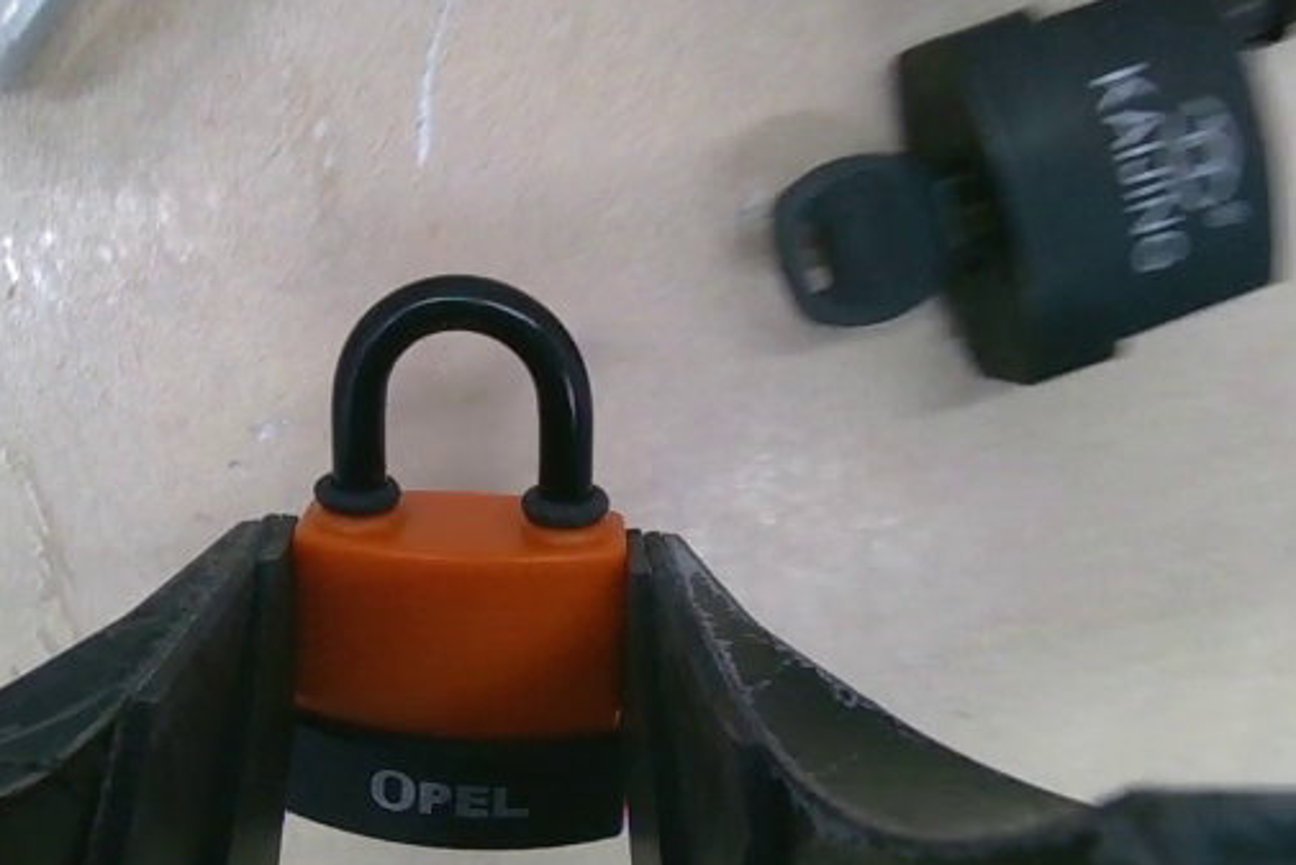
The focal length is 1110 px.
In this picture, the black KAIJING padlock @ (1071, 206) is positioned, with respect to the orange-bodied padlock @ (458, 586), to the right.
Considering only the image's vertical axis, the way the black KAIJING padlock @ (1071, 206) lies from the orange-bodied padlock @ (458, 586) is up.
